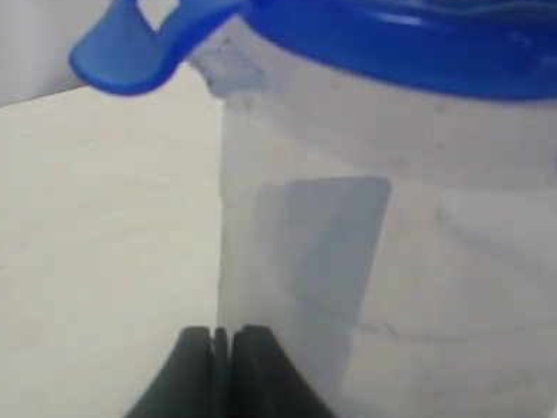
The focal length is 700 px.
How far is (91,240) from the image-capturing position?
341mm

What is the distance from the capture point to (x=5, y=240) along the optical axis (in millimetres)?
333

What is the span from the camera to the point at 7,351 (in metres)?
0.271

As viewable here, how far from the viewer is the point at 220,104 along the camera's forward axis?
496 mm

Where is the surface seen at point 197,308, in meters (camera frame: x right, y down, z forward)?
(-0.035, 0.043, 0.306)

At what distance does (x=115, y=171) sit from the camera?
1.320 ft

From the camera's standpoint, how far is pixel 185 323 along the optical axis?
0.296 metres

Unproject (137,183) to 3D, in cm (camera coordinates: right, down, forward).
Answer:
(-8.0, -1.5, 39.4)

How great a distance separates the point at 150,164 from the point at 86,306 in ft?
0.436

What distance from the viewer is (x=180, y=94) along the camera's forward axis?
50.7 cm

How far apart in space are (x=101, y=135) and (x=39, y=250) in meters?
0.128

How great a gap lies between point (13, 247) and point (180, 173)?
0.111 meters

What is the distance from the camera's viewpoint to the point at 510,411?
0.893ft

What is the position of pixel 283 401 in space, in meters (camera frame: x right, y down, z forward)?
(0.001, 0.025, 0.092)

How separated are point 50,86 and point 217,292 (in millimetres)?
244

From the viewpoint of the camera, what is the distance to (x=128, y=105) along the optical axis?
482 millimetres
